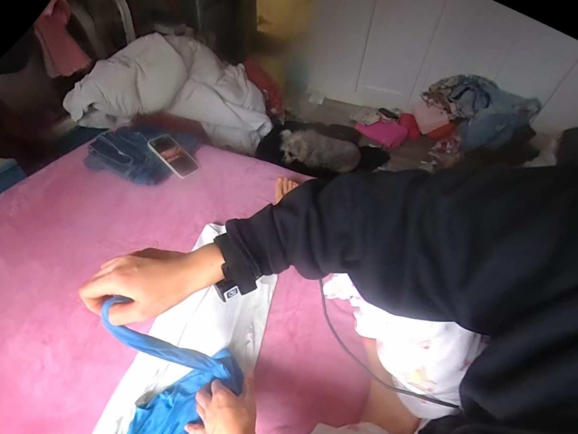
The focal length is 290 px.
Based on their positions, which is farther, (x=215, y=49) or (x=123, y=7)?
(x=215, y=49)

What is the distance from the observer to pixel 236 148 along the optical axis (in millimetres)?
1428

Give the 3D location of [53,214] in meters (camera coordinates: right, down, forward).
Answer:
(-0.618, -0.006, 0.750)

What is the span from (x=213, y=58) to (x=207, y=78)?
0.155 meters

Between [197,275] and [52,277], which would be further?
[52,277]

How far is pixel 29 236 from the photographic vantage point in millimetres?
695

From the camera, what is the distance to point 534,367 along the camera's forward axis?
205mm

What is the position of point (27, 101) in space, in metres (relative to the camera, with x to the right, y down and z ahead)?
(-0.946, -0.417, 1.034)

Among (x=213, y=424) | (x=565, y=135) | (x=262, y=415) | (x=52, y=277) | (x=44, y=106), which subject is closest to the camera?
(x=213, y=424)

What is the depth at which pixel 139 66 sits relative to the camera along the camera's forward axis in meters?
1.172

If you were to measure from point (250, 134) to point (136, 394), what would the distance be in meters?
1.231

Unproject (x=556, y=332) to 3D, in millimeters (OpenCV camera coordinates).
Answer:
(189, 81, 201)

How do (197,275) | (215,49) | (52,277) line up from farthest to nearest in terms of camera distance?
(215,49) > (52,277) > (197,275)

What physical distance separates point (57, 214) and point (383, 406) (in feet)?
2.903

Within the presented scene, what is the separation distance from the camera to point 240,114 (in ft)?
4.586

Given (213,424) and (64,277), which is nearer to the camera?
(213,424)

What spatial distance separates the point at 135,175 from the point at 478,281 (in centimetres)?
86.5

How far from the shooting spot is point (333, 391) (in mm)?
538

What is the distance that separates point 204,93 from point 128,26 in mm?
562

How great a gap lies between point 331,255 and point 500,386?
0.582 feet

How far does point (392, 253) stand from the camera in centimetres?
29.5

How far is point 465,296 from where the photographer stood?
26.7 centimetres

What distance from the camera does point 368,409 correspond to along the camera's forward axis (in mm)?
521
